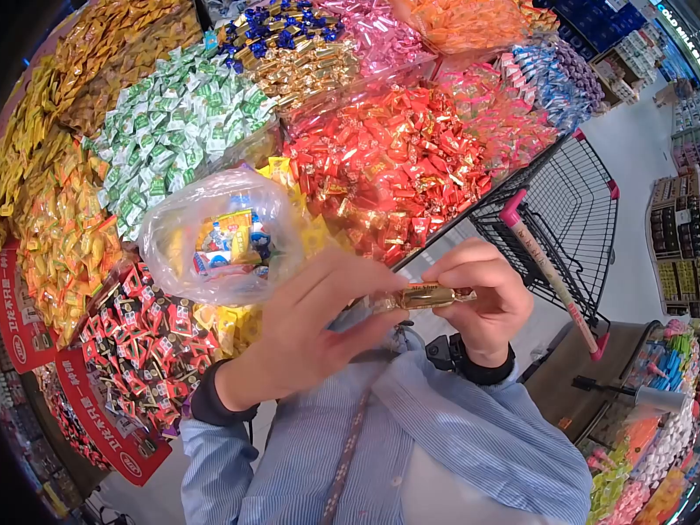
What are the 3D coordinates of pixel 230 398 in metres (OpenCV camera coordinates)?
(-0.111, 0.120, 0.203)

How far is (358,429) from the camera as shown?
22.5 centimetres

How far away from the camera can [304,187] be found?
16.05 inches

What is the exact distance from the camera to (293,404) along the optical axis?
0.268 metres

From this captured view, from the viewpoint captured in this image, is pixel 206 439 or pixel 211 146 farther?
pixel 211 146

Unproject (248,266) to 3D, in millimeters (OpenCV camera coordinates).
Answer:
(-128, 4, 321)

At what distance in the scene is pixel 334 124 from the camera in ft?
1.251

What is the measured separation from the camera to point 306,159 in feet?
1.341

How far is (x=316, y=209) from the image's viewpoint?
1.390ft

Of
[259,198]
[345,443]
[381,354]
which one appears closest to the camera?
[345,443]

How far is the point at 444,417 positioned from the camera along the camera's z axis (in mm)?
209

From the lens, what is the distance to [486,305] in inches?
7.18

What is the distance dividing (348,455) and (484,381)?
0.197 metres

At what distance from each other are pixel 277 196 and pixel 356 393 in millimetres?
234

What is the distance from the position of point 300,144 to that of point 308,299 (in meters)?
0.346

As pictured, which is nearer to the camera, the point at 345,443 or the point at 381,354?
the point at 345,443

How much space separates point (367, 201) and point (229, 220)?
208mm

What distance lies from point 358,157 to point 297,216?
12.7 centimetres

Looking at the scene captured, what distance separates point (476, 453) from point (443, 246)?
132.3 cm

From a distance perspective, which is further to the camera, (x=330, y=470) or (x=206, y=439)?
(x=206, y=439)

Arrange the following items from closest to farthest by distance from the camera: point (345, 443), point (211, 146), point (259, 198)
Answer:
1. point (345, 443)
2. point (259, 198)
3. point (211, 146)

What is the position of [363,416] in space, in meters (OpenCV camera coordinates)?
(0.010, 0.158, 0.244)

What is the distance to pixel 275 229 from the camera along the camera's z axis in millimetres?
270
